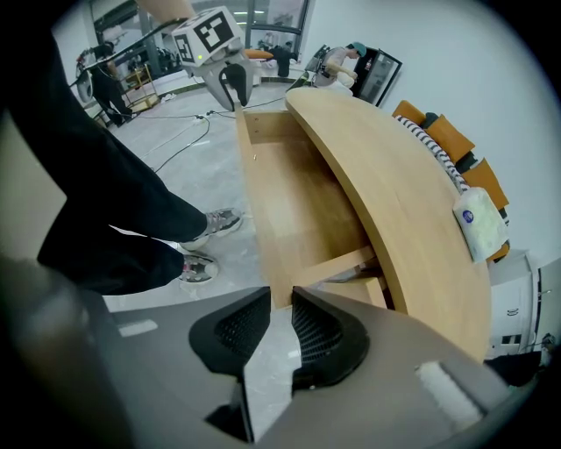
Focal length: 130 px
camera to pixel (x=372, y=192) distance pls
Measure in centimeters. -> About 12.4 centimeters from the camera.
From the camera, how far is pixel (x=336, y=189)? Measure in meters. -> Roughly 0.231 meters from the viewpoint.
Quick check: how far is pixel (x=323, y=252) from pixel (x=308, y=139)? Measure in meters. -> Roughly 0.274 meters in a straight line.
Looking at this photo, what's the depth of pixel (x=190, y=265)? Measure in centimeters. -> Roughly 40.6 centimeters.
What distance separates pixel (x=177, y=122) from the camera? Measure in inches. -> 35.6 inches or so.
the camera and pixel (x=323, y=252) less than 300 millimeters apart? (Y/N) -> Y
